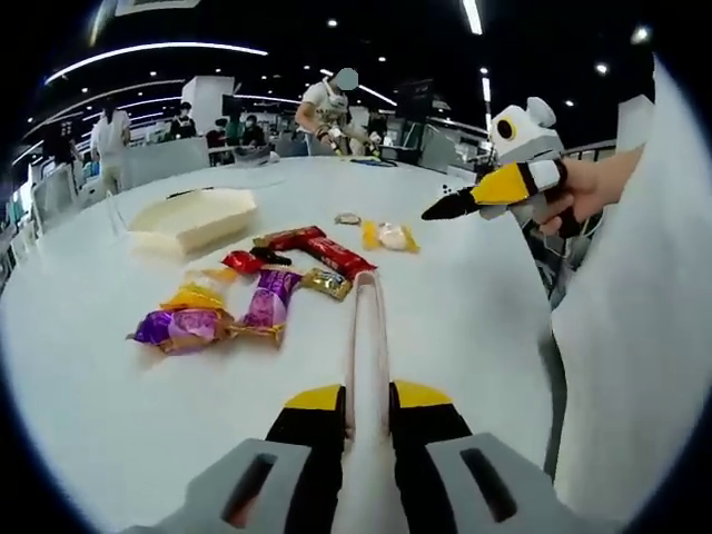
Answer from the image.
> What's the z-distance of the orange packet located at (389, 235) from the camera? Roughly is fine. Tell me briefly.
About 295 mm.
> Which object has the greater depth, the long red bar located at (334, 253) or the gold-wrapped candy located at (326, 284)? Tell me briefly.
the long red bar
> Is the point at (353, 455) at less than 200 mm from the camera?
yep
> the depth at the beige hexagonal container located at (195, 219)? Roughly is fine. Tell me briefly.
Somewhere near 295 mm.
